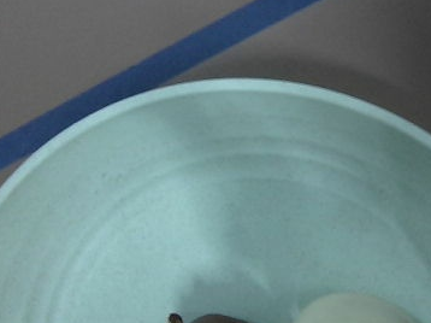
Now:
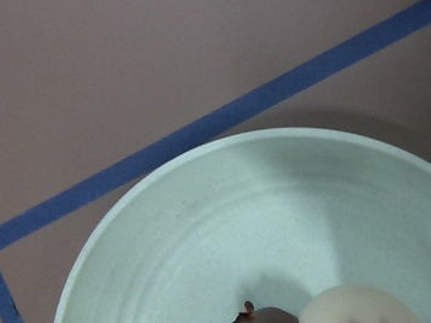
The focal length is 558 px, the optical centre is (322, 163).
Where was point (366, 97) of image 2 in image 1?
[334, 42]
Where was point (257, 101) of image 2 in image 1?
[197, 48]
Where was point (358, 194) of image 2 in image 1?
[323, 164]
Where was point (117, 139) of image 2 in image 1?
[23, 96]
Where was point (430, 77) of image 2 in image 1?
[414, 17]
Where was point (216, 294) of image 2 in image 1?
[148, 289]
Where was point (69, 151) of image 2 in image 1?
out of view
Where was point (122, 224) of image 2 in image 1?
[22, 203]
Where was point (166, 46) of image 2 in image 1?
out of view
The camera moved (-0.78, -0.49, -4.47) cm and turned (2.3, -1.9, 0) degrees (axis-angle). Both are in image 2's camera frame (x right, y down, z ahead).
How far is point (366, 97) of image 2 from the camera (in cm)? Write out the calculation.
Match in image 1: (334, 42)
Lens distortion: small
Corrected for the turn = (334, 42) rotated by (-2.3, 1.9, 0) degrees = (352, 65)
Parallax in y = 65 − 97 = -32 px
Pixels from centre = 65 − 163 = -98 px
Depth = (focal length × move down − pixels from centre × move ahead) ÷ parallax = (558 × (-0.49) − (-98) × (-4.47)) ÷ (-32) = (-273.42 − 438.06) ÷ (-32) = -711.48 ÷ (-32) = 22.2 cm
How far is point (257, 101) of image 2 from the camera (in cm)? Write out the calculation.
Match in image 1: (197, 48)
Lens distortion: small
Corrected for the turn = (197, 48) rotated by (-2.3, 1.9, 0) degrees = (217, 72)
Parallax in x = 217 − 257 = -40 px
Pixels from centre = 217 − 322 = -105 px
Depth = (focal length × move right − pixels from centre × move ahead) ÷ parallax = (558 × (-0.78) − (-105) × (-4.47)) ÷ (-40) = (-435.24 − 469.35) ÷ (-40) = -904.59 ÷ (-40) = 22.6 cm
